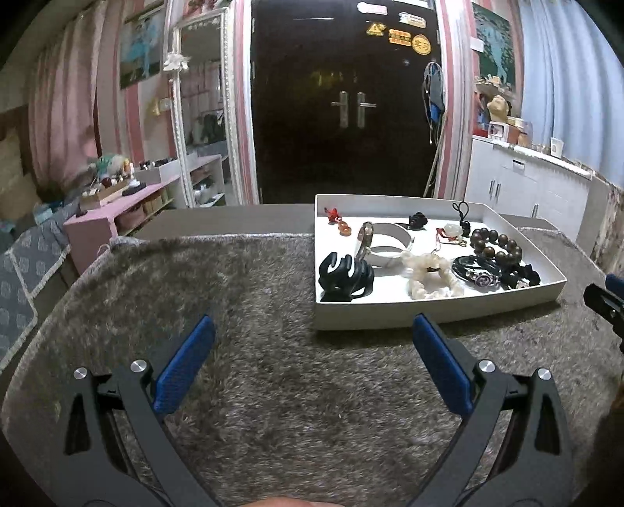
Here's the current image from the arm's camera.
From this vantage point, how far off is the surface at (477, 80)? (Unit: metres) 1.021 m
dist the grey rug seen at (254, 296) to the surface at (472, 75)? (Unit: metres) 1.843 m
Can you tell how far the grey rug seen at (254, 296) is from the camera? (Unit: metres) 0.227 m
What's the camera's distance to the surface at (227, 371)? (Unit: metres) 0.156 m
